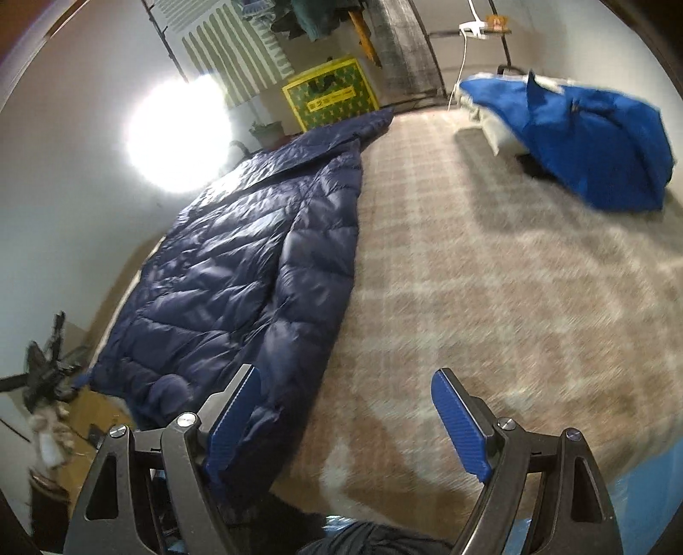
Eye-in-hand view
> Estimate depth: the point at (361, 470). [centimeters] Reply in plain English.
The point at (361, 470) lies at roughly 10.7 cm from the camera.
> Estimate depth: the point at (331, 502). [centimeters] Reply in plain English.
The point at (331, 502) lies at roughly 10.0 cm from the camera.
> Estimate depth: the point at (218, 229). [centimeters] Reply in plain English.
The point at (218, 229) lies at roughly 33.9 cm from the camera.
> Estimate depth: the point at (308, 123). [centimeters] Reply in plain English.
The point at (308, 123) lies at roughly 91.9 cm from the camera.
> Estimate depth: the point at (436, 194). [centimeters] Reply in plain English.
The point at (436, 194) lies at roughly 22.7 cm from the camera.
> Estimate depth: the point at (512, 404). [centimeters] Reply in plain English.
The point at (512, 404) lies at roughly 10.1 cm from the camera.
